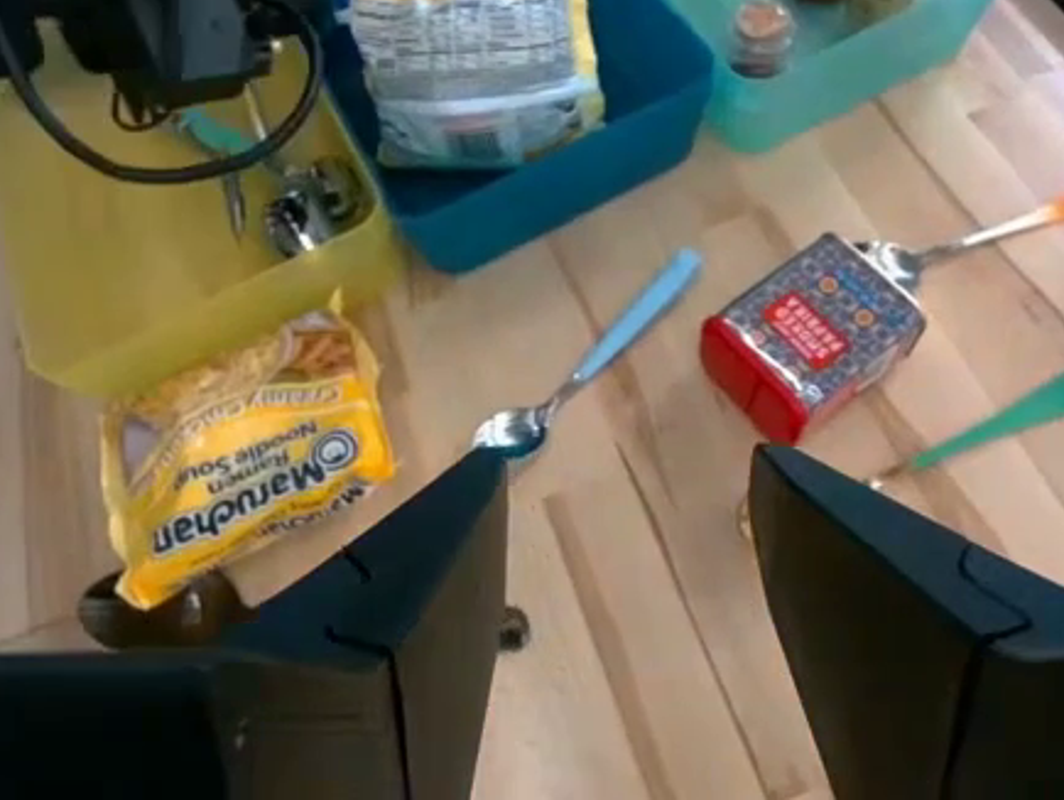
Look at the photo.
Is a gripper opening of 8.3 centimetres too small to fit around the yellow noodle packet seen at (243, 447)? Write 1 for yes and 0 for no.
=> 1
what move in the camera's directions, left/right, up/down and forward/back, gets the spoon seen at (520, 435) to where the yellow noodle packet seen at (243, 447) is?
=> left by 12.5 centimetres, down by 0.4 centimetres, back by 2.2 centimetres
